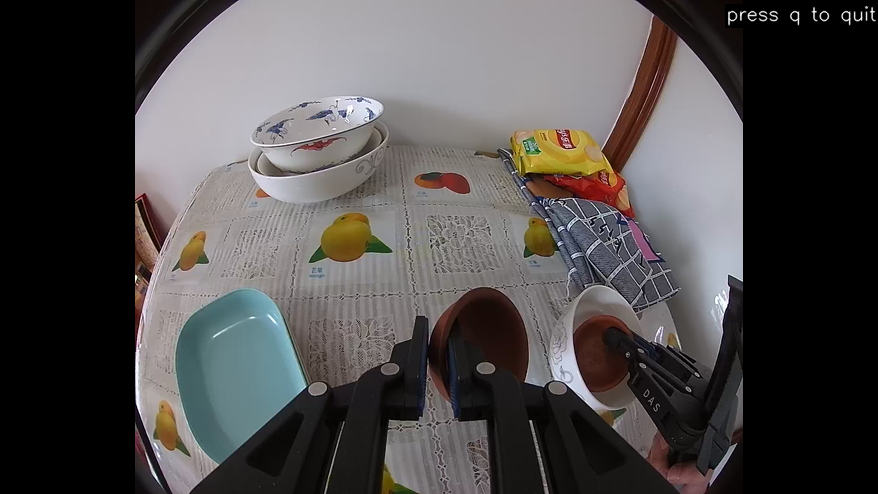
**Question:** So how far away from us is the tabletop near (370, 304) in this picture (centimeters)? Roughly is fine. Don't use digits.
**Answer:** Twenty-one centimetres.

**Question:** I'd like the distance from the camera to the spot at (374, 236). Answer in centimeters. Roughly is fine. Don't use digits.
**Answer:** Twenty-five centimetres.

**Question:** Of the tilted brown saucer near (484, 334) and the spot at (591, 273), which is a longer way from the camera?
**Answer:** The spot at (591, 273).

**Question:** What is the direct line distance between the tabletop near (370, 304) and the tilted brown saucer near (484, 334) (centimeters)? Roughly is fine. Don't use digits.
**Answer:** Eleven centimetres.

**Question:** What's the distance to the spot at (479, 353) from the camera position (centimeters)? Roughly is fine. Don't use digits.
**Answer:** Nine centimetres.

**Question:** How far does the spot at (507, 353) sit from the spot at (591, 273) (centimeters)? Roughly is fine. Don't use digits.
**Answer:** Nineteen centimetres.

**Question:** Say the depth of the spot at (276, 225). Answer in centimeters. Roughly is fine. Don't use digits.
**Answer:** Twenty-three centimetres.

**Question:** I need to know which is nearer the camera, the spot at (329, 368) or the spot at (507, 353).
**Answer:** The spot at (507, 353).

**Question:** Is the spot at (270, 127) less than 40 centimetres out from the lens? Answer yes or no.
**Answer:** Yes.

